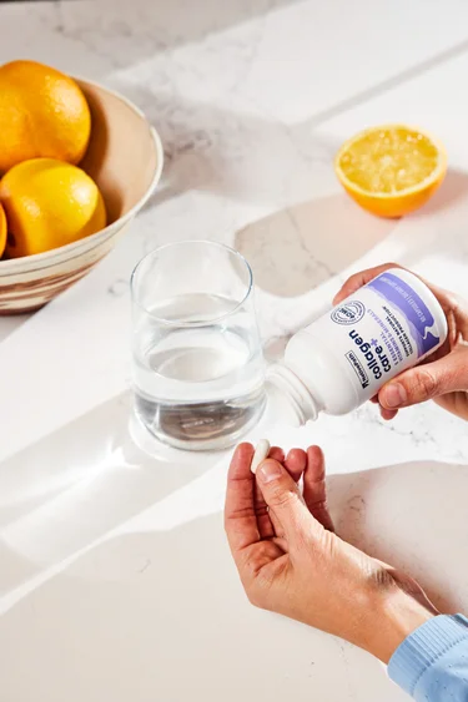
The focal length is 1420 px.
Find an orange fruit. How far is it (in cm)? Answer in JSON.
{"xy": [391, 168], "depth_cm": 104.4}
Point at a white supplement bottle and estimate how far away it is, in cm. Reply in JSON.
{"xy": [360, 346], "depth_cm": 81.4}
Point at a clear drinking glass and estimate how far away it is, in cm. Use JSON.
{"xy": [196, 346], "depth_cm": 90.4}
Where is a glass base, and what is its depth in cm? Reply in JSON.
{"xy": [196, 424], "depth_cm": 90.2}
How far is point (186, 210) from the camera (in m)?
1.072
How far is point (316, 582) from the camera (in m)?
0.817
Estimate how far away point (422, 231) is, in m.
1.042
